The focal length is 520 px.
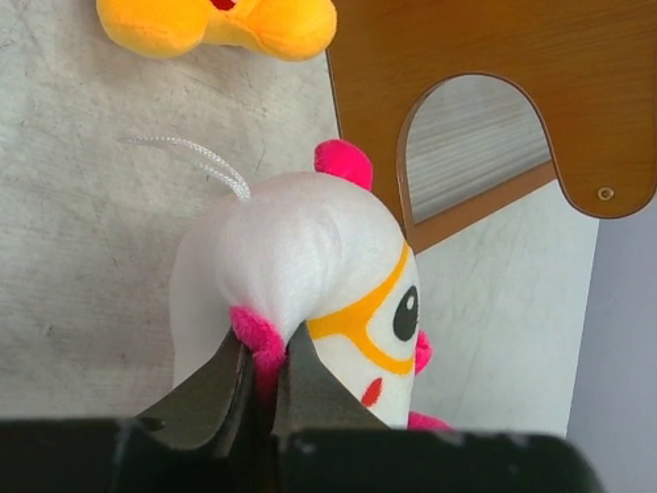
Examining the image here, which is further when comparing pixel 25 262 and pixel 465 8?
pixel 465 8

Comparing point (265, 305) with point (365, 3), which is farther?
point (365, 3)

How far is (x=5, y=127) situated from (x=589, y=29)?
24.2 cm

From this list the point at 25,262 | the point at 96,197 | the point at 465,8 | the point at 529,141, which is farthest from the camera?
the point at 529,141

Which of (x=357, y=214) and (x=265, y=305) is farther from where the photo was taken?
(x=357, y=214)

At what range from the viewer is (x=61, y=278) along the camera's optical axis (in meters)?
0.216

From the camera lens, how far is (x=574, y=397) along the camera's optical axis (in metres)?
0.743

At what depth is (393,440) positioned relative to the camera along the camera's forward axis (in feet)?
0.109

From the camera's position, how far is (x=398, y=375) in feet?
0.561

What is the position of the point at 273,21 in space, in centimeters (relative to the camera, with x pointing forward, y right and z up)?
(21.7, -2.3, 9.3)

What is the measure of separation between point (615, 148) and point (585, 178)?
0.059ft

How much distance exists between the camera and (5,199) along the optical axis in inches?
7.86

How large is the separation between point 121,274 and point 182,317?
10.5 centimetres

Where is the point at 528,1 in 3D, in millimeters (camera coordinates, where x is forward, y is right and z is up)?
(237, 88, 108)

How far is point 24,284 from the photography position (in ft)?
0.676

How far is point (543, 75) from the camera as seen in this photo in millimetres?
243

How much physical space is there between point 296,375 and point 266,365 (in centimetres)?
1.0

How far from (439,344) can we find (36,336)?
318 millimetres

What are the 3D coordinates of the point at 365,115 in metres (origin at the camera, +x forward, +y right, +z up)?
(0.316, 0.022, 0.078)

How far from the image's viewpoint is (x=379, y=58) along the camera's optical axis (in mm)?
298

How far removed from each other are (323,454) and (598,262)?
0.820m

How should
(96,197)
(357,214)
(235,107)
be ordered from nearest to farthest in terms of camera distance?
(357,214), (96,197), (235,107)

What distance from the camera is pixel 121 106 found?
0.763 ft
